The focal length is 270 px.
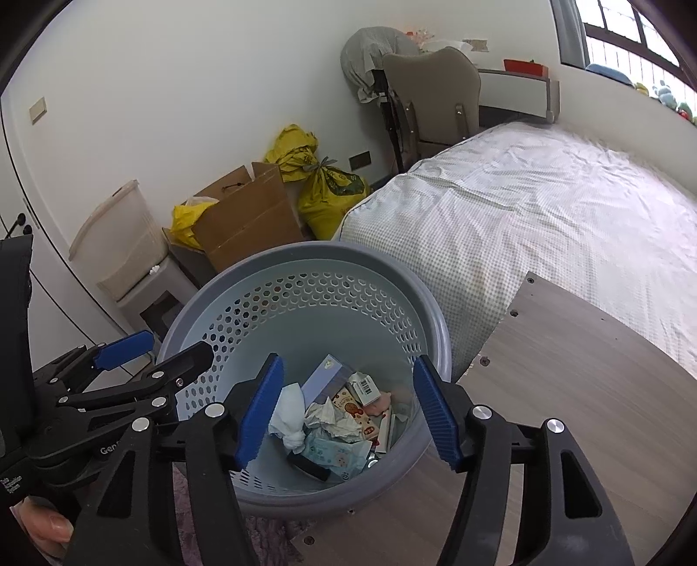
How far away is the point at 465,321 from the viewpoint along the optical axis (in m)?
0.37

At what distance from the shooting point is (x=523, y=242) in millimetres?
375

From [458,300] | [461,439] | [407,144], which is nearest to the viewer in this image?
[461,439]

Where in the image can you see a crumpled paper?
(324, 418)

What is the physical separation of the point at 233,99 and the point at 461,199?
105.7cm

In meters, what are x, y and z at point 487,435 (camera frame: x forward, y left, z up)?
(0.061, -0.040, -0.041)

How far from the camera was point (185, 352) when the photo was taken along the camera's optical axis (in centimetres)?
12.8

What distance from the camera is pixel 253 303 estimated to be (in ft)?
1.02

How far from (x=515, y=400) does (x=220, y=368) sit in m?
0.31

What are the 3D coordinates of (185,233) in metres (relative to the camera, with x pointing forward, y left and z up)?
(0.751, 0.539, 0.192)

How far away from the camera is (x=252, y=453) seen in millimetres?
68

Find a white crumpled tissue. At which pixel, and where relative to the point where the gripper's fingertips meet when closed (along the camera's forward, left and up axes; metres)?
[289, 412], offset (0.213, 0.084, -0.132)

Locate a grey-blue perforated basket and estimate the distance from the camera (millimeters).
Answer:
[304,250], 286 millimeters

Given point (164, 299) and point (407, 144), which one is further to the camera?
point (407, 144)

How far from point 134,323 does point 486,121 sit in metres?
1.77

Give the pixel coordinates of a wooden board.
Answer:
(587, 392)

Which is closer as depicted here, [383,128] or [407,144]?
[407,144]

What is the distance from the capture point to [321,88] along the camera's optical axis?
1086mm

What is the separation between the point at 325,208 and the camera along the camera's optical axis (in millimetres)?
1201

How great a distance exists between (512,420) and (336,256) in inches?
8.86

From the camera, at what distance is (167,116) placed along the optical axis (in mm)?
731
